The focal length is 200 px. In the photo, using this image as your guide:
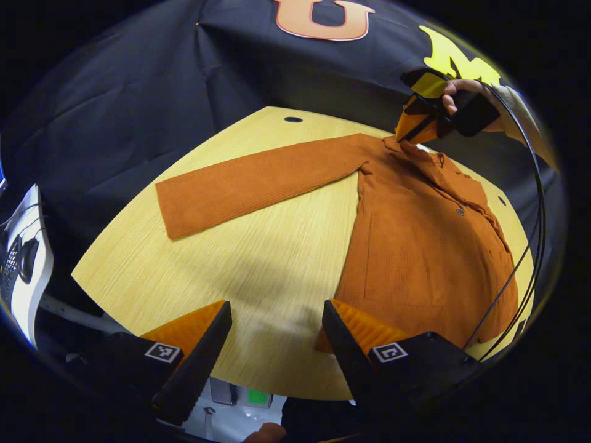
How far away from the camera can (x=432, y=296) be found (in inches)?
7.02

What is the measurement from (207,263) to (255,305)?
70mm

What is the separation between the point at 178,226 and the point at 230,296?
4.49 inches

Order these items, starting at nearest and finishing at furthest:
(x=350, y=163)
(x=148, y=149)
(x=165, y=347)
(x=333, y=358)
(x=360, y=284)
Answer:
1. (x=165, y=347)
2. (x=333, y=358)
3. (x=360, y=284)
4. (x=350, y=163)
5. (x=148, y=149)

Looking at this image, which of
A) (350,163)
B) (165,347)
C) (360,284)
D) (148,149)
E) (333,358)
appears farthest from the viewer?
(148,149)

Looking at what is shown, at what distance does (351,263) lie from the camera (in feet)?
0.68

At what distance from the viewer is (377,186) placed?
311 mm

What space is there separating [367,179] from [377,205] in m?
0.07

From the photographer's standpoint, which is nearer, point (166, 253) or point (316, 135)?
point (166, 253)

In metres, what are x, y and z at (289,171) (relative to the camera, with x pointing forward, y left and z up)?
(0.305, 0.009, 0.091)

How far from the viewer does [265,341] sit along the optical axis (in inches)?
5.49

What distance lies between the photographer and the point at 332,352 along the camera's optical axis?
137 millimetres

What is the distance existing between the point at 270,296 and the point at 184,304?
84 mm

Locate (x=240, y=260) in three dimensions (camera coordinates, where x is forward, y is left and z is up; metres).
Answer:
(0.193, 0.056, -0.046)

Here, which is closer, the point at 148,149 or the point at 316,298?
the point at 316,298

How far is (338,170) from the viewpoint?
32.2cm

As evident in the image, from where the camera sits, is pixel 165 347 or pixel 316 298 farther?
pixel 316 298

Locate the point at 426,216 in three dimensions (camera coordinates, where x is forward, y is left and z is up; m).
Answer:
(0.275, -0.218, 0.010)

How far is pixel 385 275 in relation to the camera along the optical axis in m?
0.20

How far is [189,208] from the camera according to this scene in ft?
0.74

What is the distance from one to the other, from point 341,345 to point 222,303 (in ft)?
0.30

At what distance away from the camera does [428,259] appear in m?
0.22

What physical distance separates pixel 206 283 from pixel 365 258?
173mm
